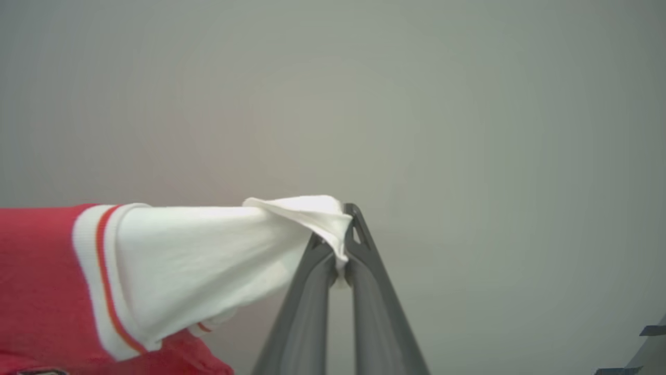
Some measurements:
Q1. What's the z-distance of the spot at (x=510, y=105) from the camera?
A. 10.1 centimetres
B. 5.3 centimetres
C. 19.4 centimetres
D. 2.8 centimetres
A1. C. 19.4 centimetres

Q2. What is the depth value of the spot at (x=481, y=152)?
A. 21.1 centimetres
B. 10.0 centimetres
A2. A. 21.1 centimetres

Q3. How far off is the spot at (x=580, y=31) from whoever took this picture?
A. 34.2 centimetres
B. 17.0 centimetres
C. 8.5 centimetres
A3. B. 17.0 centimetres

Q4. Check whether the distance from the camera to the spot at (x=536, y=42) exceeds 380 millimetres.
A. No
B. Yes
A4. A. No

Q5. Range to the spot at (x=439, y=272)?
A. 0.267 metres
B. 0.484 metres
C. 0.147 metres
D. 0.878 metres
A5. A. 0.267 metres

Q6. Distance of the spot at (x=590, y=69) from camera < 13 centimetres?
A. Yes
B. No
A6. B. No

